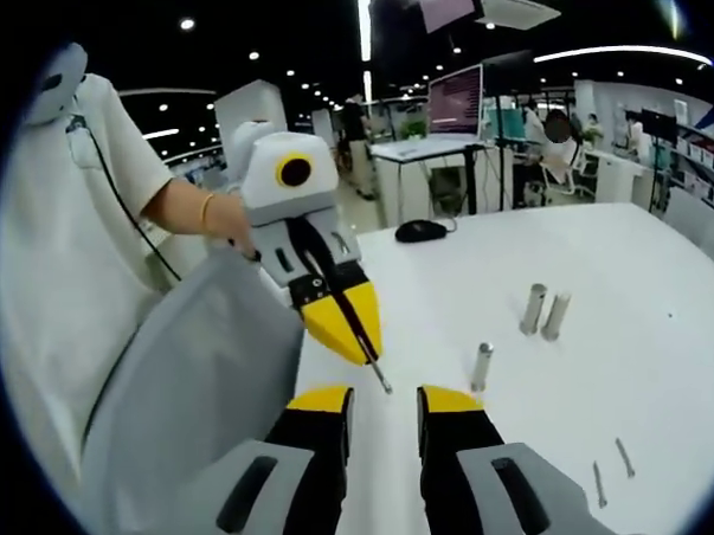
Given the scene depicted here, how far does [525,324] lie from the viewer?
9.82 inches

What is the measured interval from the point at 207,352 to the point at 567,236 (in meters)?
0.68

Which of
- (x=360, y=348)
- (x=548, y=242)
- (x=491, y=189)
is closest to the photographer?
(x=360, y=348)

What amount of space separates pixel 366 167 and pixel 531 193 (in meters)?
2.33

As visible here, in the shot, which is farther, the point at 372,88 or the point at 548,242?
the point at 372,88

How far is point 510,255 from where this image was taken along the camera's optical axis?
40.2 cm

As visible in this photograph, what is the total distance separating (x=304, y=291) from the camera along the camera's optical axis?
0.15 meters

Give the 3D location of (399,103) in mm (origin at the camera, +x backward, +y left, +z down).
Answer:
(-4484, -834, -3518)

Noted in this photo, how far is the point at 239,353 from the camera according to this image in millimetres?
261

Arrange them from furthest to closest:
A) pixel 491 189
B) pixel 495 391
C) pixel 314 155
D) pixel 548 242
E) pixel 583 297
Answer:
pixel 491 189 > pixel 548 242 > pixel 583 297 > pixel 495 391 > pixel 314 155

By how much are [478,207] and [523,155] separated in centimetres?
76.6

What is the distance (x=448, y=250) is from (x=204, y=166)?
568.8cm

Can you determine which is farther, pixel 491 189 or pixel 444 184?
pixel 444 184

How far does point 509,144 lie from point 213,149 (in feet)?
17.87

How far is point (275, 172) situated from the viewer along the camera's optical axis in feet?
0.52

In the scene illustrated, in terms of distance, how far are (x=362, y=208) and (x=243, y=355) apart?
317.0 centimetres

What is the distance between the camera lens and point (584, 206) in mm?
529

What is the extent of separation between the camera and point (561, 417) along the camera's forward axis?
0.15 meters

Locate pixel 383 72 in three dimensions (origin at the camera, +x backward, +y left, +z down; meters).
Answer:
(-4.054, -0.442, -4.072)

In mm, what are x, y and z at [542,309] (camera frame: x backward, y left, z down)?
(-272, -253, 56)

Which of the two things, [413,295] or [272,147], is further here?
[413,295]

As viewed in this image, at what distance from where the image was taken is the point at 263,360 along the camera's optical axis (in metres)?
0.28

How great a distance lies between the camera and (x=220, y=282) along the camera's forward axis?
279 mm
